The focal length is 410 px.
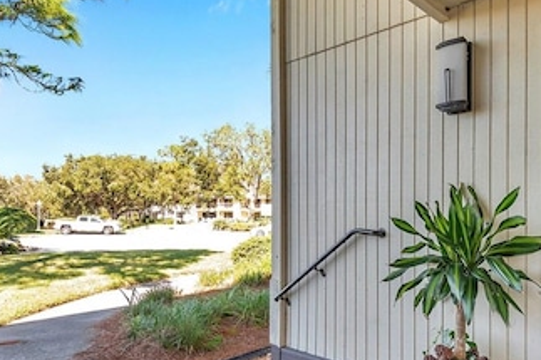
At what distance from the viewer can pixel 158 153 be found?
21.7 metres

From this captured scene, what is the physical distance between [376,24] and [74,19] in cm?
608

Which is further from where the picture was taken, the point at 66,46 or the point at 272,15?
the point at 66,46

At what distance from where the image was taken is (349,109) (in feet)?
10.1

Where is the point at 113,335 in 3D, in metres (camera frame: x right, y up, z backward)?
(-1.96, -2.08, -5.93)

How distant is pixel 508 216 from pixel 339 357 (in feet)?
5.47

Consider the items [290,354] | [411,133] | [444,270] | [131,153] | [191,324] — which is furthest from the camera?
[131,153]

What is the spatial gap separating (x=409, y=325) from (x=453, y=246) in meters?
0.80

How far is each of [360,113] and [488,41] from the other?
3.28 feet

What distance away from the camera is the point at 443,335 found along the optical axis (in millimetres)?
2283

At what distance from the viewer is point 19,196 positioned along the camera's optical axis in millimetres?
23728

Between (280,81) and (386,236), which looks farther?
(280,81)

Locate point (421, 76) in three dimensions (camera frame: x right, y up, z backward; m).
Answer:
(0.98, 0.67, -2.58)

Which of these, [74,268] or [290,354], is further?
[74,268]

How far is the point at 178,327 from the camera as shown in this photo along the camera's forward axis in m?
5.40

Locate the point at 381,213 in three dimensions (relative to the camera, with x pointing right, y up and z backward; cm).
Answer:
(77, -23, -275)

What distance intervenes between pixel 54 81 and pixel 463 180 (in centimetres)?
805

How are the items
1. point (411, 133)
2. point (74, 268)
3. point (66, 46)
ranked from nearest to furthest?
point (411, 133) → point (66, 46) → point (74, 268)

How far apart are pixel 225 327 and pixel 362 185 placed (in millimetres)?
3992

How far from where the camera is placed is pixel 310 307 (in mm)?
3275

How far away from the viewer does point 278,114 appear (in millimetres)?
3674

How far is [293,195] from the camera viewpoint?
355 cm

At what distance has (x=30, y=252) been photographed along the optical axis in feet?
46.6
